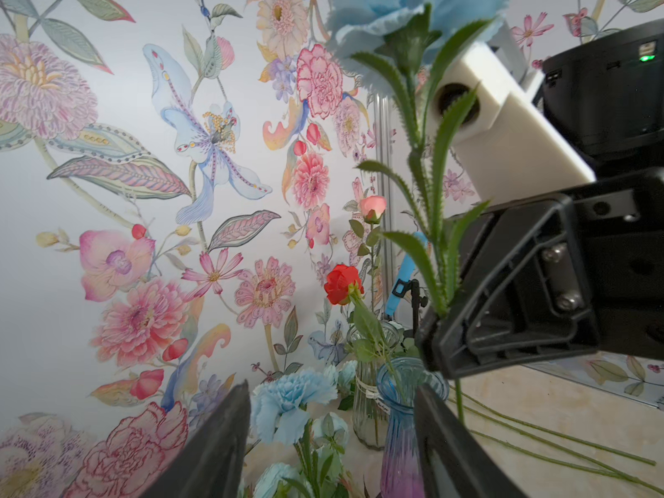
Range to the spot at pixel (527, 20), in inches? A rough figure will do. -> ~23 inches
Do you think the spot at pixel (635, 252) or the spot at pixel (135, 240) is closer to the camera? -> The spot at pixel (635, 252)
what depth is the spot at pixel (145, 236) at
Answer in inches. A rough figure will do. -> ~16 inches
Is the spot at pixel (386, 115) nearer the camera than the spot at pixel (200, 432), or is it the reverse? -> The spot at pixel (200, 432)
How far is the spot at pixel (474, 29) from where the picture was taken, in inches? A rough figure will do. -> ~4 inches
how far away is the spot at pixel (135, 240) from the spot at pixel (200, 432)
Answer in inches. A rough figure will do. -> ~16 inches
